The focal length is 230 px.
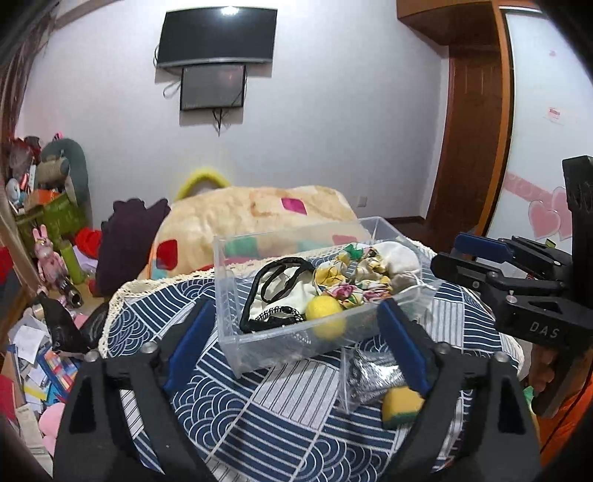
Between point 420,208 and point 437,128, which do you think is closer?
point 437,128

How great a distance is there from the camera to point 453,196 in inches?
69.17

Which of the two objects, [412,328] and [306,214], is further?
[306,214]

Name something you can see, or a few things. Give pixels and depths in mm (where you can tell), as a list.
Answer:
- yellow-green sponge (402, 406): 137 mm
- clear plastic bin (297, 349)
- black-and-white braided hair band (276, 315)
- fuzzy yellow ball (324, 310)
- navy-and-white patterned cloth (230, 393): 181 mm
- black elastic headband (282, 267): 279 mm

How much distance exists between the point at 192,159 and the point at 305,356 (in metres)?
1.43

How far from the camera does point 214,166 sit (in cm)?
137.4

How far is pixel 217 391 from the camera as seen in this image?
182mm

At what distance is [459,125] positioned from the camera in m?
1.52

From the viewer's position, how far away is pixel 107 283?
1.575ft

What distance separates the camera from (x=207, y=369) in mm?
202

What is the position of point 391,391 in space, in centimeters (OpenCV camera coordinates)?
(8.3, 13.3, 15.5)

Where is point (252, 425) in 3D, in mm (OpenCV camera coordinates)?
(-41, 172, 157)

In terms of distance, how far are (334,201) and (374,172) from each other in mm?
1120

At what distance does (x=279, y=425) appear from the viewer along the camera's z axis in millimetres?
158

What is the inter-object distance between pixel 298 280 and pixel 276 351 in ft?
0.34

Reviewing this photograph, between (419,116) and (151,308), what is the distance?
7.448 feet

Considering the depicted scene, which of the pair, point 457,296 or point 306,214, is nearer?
point 457,296

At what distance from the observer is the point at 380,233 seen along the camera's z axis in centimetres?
34.7
